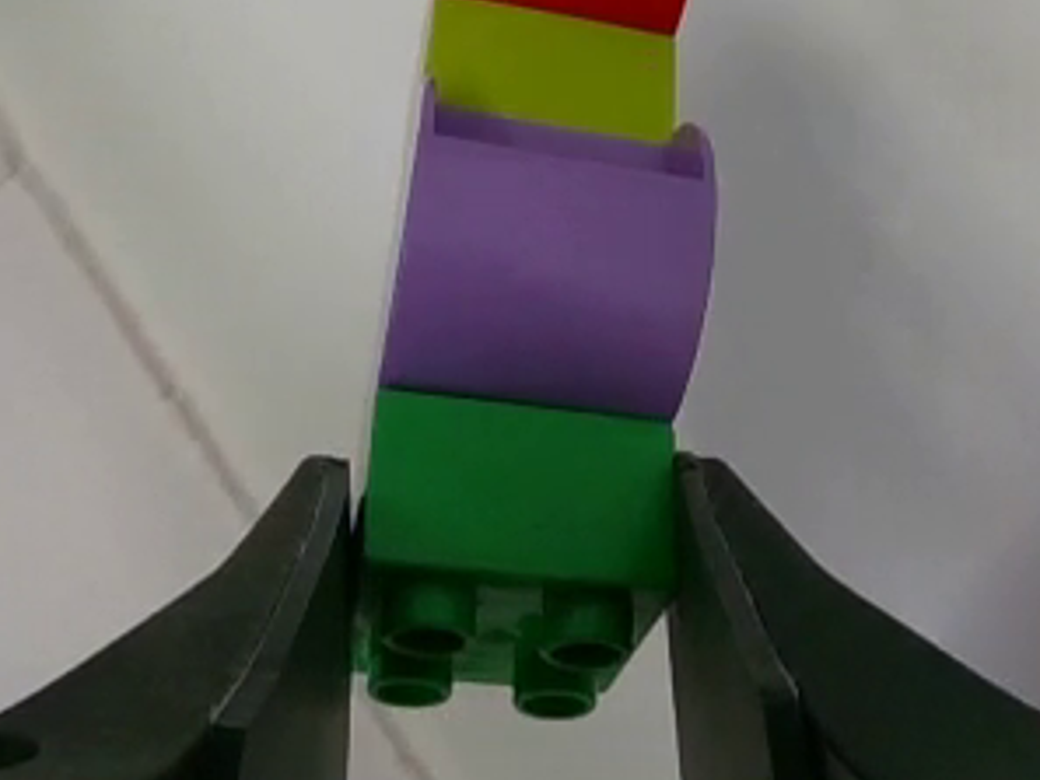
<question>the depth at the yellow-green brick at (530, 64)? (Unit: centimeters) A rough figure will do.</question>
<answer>17 centimeters</answer>
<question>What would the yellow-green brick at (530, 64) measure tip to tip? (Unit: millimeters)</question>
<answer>31 millimeters</answer>
